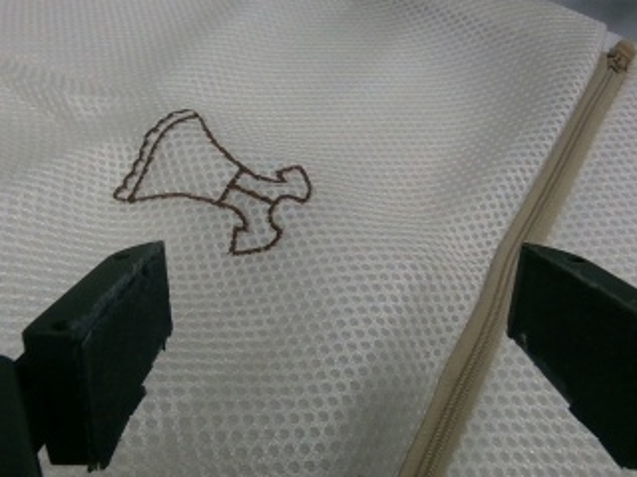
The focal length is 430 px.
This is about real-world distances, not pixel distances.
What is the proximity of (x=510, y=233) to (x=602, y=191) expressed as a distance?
55 millimetres

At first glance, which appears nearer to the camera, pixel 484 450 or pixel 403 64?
pixel 484 450

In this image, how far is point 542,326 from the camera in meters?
0.090

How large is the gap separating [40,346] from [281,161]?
0.143 meters

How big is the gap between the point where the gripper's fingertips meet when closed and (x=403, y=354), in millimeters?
54

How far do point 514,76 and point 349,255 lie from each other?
0.145 m

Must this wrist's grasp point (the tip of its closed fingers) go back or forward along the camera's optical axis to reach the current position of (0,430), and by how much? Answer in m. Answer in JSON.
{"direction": "back", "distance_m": 0.066}

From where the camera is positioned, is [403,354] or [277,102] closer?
[403,354]

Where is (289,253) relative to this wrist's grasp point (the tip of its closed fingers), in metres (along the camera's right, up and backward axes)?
(-0.017, 0.002, -0.053)

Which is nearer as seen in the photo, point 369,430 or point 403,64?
point 369,430

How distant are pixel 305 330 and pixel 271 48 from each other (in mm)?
154

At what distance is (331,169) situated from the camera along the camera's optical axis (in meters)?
0.191

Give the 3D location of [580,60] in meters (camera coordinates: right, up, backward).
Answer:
(0.139, 0.095, -0.234)

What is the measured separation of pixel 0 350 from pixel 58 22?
0.587 ft

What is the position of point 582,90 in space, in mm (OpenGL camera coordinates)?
(137, 77, -229)

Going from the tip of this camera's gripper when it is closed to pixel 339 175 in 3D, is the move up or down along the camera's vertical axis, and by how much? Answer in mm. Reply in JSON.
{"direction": "up", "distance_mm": 35}

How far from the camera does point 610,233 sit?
18.6cm

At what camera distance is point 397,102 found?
0.718 feet

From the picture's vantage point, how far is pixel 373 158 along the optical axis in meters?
0.198

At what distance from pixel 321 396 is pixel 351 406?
0.010 metres

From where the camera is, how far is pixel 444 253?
17.4cm

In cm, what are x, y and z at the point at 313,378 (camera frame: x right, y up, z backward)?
(-0.2, -4.6, -14.3)

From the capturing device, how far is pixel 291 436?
133 millimetres

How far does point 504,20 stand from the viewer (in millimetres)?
244

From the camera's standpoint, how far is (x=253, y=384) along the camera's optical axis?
5.50 inches
